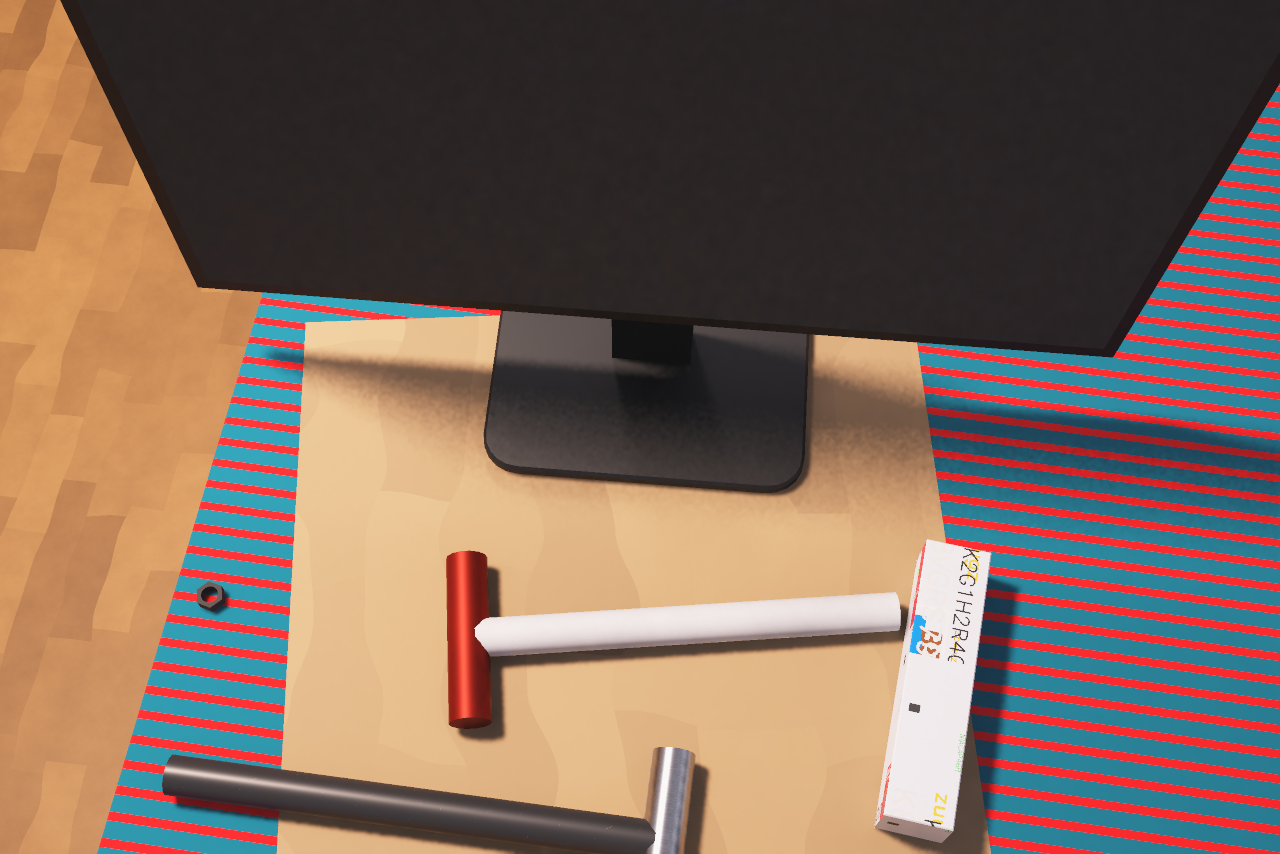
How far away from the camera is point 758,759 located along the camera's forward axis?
3.141 ft

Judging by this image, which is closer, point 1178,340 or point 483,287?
point 483,287

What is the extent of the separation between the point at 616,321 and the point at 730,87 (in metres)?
0.27

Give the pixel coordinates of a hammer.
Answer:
[622,629]

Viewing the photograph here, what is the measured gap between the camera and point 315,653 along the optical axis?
98.4 centimetres

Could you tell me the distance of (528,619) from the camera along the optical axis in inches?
38.24

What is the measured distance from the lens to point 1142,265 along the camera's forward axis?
2.933 feet

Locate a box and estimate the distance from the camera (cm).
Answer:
(934, 692), 93.8 cm

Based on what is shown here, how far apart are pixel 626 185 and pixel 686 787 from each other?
14.30 inches

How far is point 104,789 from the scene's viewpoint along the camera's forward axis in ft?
6.15

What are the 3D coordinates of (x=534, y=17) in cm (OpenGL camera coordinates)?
(-5.1, 19.9, -74.3)

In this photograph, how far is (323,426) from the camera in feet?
3.46

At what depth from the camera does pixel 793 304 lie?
38.01 inches

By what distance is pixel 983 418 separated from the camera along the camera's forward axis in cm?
106.4

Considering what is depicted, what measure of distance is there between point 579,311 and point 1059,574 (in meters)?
0.36

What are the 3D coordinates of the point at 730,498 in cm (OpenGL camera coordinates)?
(6.1, -4.8, -103.5)

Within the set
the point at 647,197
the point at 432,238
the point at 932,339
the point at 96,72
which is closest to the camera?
the point at 96,72

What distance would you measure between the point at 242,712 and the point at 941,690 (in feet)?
1.44
